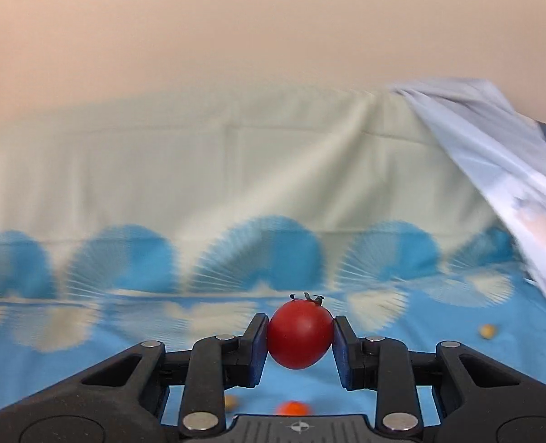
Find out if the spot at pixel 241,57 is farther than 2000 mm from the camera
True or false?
False
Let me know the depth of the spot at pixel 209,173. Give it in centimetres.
I'd say 67.3 cm.
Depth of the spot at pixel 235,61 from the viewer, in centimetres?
Somewhere near 72.7 cm.
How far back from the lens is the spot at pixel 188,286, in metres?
About 0.620 m.
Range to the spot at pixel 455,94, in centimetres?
77.4 cm or so.
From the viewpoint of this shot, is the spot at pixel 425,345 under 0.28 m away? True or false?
False
